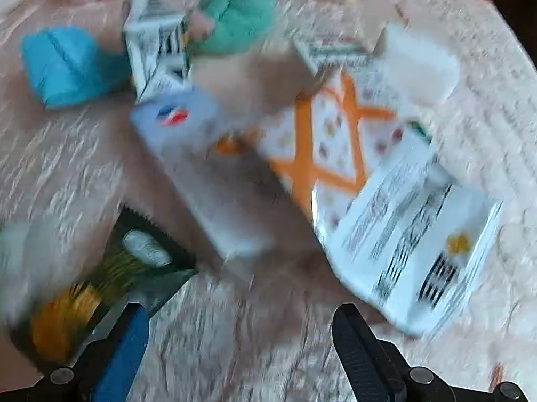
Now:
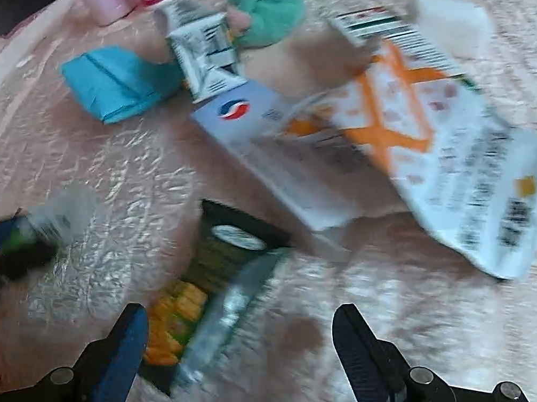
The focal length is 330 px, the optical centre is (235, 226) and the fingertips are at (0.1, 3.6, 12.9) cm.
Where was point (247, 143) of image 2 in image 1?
[177, 153]
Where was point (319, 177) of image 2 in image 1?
[240, 202]
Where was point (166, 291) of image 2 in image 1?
[67, 294]
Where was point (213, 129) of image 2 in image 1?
[148, 132]
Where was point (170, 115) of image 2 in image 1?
[114, 109]
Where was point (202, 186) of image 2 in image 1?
[126, 189]
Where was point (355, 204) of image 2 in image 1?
[271, 237]
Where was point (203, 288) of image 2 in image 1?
[102, 294]
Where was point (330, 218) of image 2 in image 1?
[242, 247]
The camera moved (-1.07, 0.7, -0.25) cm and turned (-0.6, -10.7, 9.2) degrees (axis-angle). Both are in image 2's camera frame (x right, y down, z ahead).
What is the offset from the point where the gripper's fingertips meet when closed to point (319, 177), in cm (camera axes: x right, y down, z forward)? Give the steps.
Match in image 1: (240, 202)
Lens distortion: too large to triangulate
Depth ≈ 13.7 cm
Right of the camera = (x − centre x) × depth / focal length = (319 − 235) × 13.7 / 330 = 3.5 cm
Down from the camera = (y − centre y) × depth / focal length = (177 − 226) × 13.7 / 330 = -2.0 cm
From the fingertips = (right, down, depth) − fingertips = (3.5, -2.0, 13.7) − (0.1, 3.6, 12.9) = (3.4, -5.6, 0.8) cm
Is that point where the fingertips would close? no
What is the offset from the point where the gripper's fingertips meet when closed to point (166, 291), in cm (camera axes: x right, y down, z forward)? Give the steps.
Match in image 1: (67, 294)
Lens distortion: too large to triangulate
Depth ≈ 13.3 cm
Right of the camera = (x − centre x) × depth / focal length = (166 − 235) × 13.3 / 330 = -2.8 cm
Down from the camera = (y − centre y) × depth / focal length = (291 − 226) × 13.3 / 330 = 2.6 cm
From the fingertips = (right, down, depth) − fingertips = (-2.8, 2.6, 13.3) − (0.1, 3.6, 12.9) = (-2.9, -1.0, 0.4) cm
Is that point where the fingertips would close? maybe
